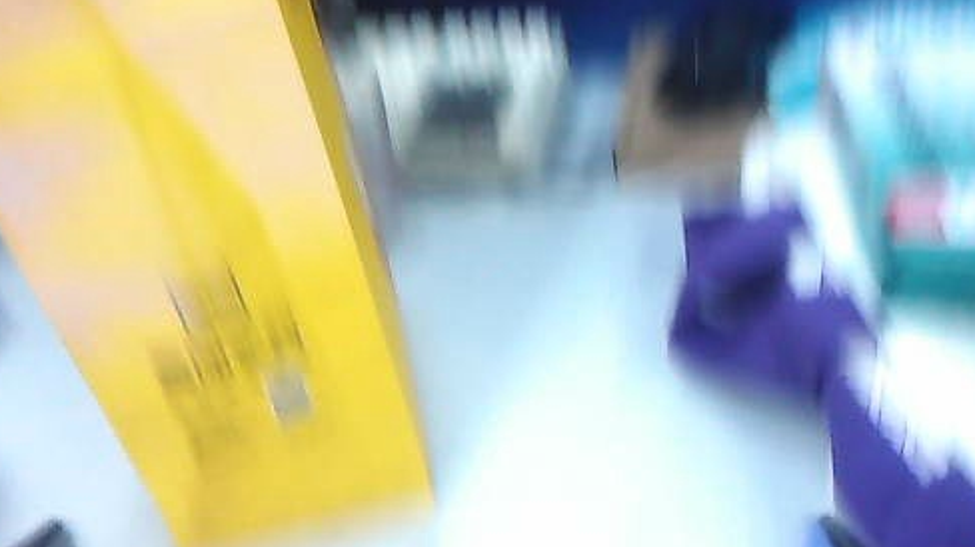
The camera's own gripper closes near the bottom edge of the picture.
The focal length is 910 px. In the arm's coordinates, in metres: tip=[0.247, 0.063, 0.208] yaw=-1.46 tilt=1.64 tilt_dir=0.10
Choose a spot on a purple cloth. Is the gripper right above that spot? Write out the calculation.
Purple cloth: pixel (814, 364)
Spot straight below the gripper: below the picture
Gap right in the picture ~ 0.092 m
Gap up in the picture ~ 0.191 m
Picture right, in the arm's axes = (cos(yaw), sin(yaw)) = (cos(-1.46), sin(-1.46)) = (0.111, -0.994)
Picture up, in the arm's axes = (-sin(yaw), cos(yaw)) = (0.994, 0.111)
Move = gap right * picture right + gap up * picture up = 0.092 * (0.111, -0.994) + 0.191 * (0.994, 0.111) = (0.200, -0.070) m
New position = tip + move = (0.247, 0.063) + (0.200, -0.070) = (0.447, -0.007) m
Length of the move = sqrt(0.200**2 + (-0.070)**2) = 0.212 m
Lined up (within 0.02 m)? 0.212 >= 0.02, so no
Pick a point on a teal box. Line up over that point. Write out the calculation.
Teal box: pixel (974, 144)
Spot straight below the gripper: below the picture
Gap right in the picture ~ 0.162 m
Gap up in the picture ~ 0.241 m
Picture right, in the arm's axes = (cos(yaw), sin(yaw)) = (cos(-1.46), sin(-1.46)) = (0.111, -0.994)
Picture up, in the arm's axes = (-sin(yaw), cos(yaw)) = (0.994, 0.111)
Move = gap right * picture right + gap up * picture up = 0.162 * (0.111, -0.994) + 0.241 * (0.994, 0.111) = (0.258, -0.134) m
New position = tip + move = (0.247, 0.063) + (0.258, -0.134) = (0.505, -0.071) m
Length of the move = sqrt(0.258**2 + (-0.134)**2) = 0.291 m
Lined up before the move (within 0.02 m)? 0.291 >= 0.02, so no
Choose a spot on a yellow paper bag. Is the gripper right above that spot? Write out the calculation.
Yellow paper bag: pixel (156, 144)
Spot straight below the gripper: below the picture
Gap right in the picture ~ -0.100 m
Gap up in the picture ~ 0.161 m
Picture right, in the arm's axes = (cos(yaw), sin(yaw)) = (cos(-1.46), sin(-1.46)) = (0.111, -0.994)
Picture up, in the arm's axes = (-sin(yaw), cos(yaw)) = (0.994, 0.111)
Move = gap right * picture right + gap up * picture up = -0.100 * (0.111, -0.994) + 0.161 * (0.994, 0.111) = (0.149, 0.117) m
New position = tip + move = (0.247, 0.063) + (0.149, 0.117) = (0.396, 0.180) m
Length of the move = sqrt(0.149**2 + 0.117**2) = 0.189 m
Lined up (within 0.02 m)? 0.189 >= 0.02, so no
